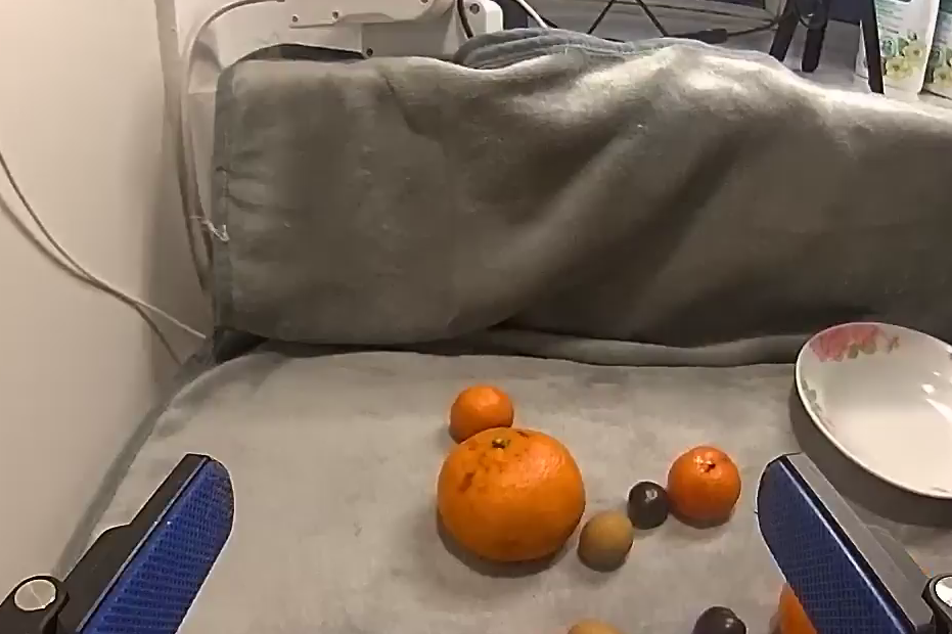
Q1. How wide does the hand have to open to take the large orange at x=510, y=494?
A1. About 7.0 centimeters across.

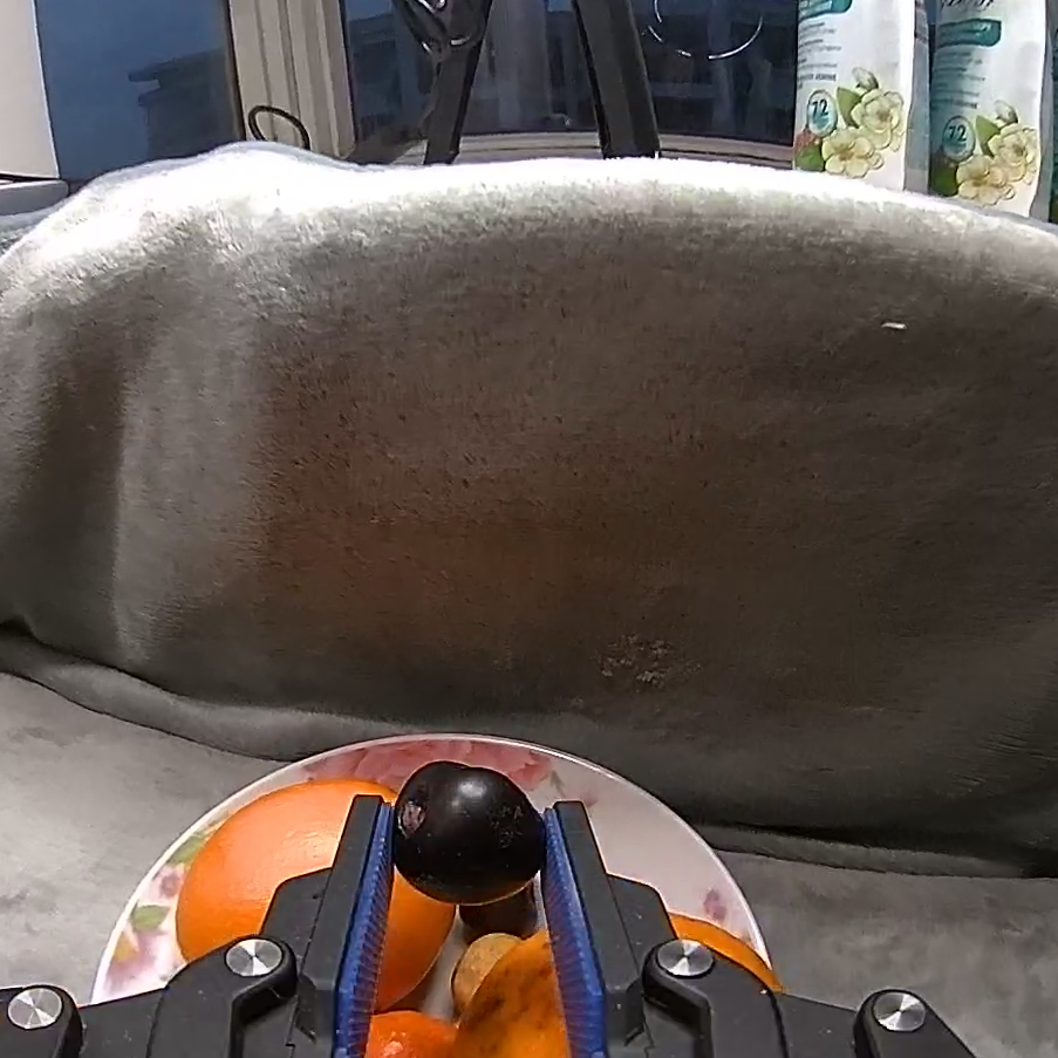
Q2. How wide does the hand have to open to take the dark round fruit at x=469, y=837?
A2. About 2.4 centimeters across.

